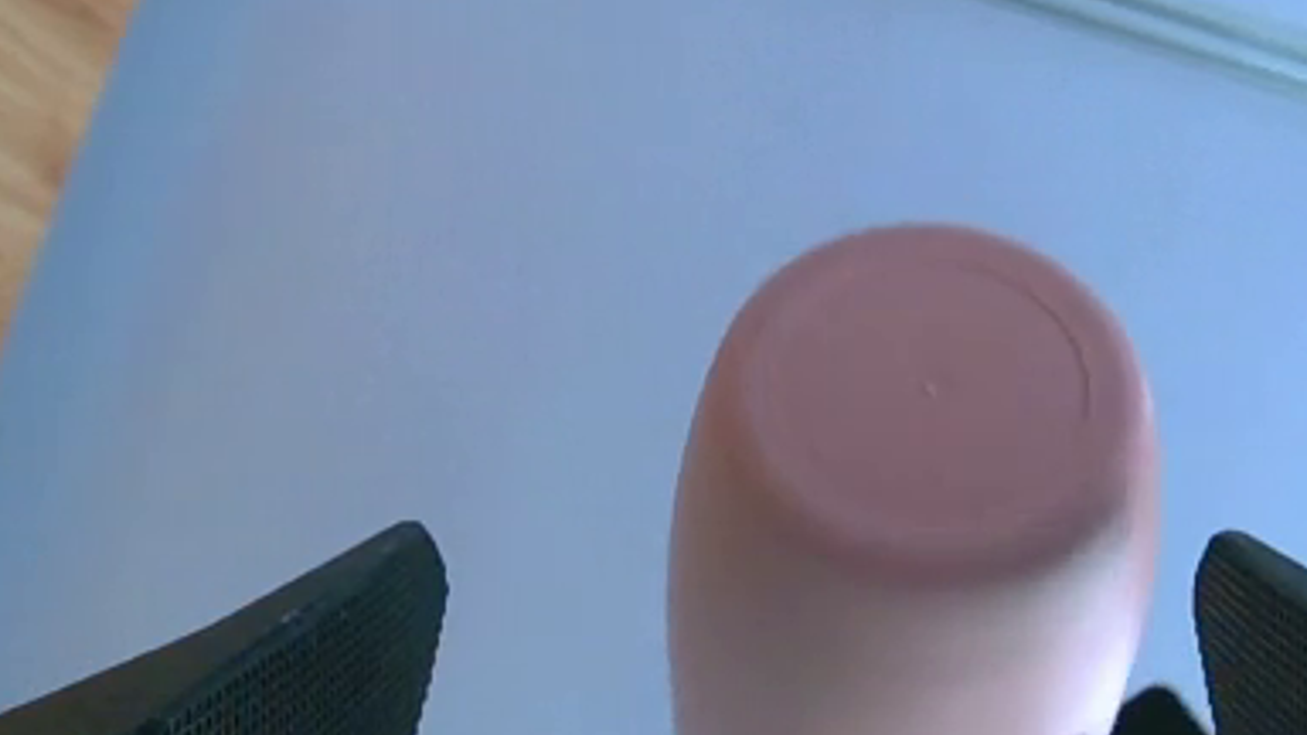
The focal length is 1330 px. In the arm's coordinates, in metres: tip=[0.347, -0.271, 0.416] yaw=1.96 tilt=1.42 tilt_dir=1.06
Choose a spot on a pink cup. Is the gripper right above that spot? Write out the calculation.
Pink cup: pixel (917, 515)
Spot straight below the gripper: (812, 556)
Offset right in the image ~ 0.006 m
Offset up in the image ~ -0.003 m
Image right, in the arm's axes = (cos(yaw), sin(yaw)) = (cos(1.96), sin(1.96)) = (-0.379, 0.925)
Image up, in the arm's axes = (-sin(yaw), cos(yaw)) = (-0.925, -0.379)
Move = offset right * image right + offset up * image up = 0.006 * (-0.379, 0.925) + (-0.003) * (-0.925, -0.379) = (0.001, 0.007) m
Target = tip + move = (0.347, -0.271) + (0.001, 0.007) = (0.348, -0.264) m
Distance to move = sqrt(0.001**2 + 0.007**2) = 0.007 m
Lined up (within 0.02 m)? 0.007 < 0.02, so yes
